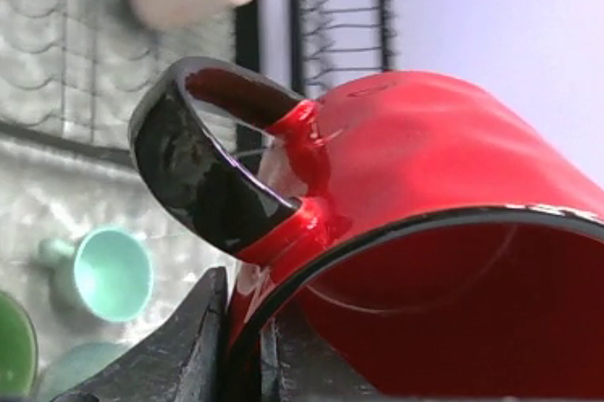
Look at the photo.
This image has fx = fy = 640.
**The light teal cup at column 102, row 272 is where the red mug has to end up. Which way does it move, left or right? Answer in JSON.**
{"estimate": "left"}

**Answer farther or closer: relative to the camera, which way must the light teal cup move to reach the red mug? Answer in JSON.**
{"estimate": "closer"}

**With the gripper fingers opening to 50 mm, is the light teal cup narrow enough to fit between them? Answer in JSON.**
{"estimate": false}

